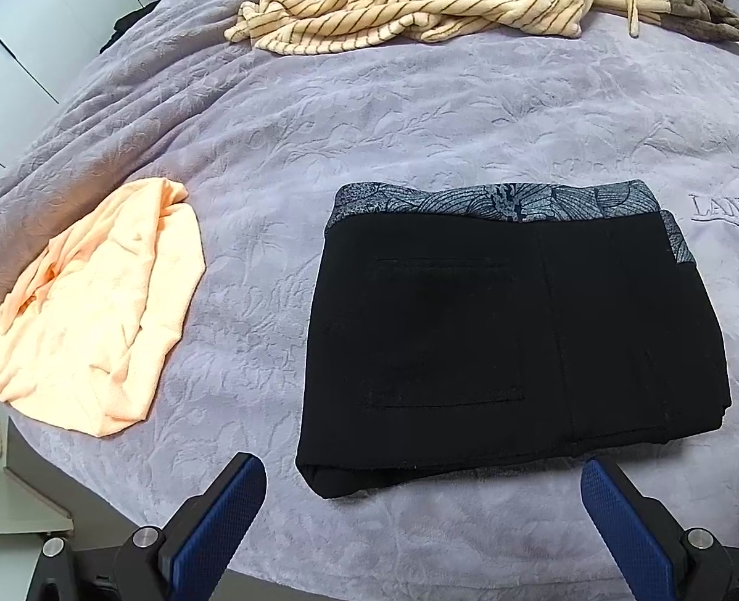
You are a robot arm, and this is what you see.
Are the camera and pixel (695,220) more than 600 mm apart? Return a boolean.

False

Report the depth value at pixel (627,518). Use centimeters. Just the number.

6.5

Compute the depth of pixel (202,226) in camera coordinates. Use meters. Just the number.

0.402

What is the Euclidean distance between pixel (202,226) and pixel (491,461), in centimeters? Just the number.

37.6

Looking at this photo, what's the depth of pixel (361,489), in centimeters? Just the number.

23.6

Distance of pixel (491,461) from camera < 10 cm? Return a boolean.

False

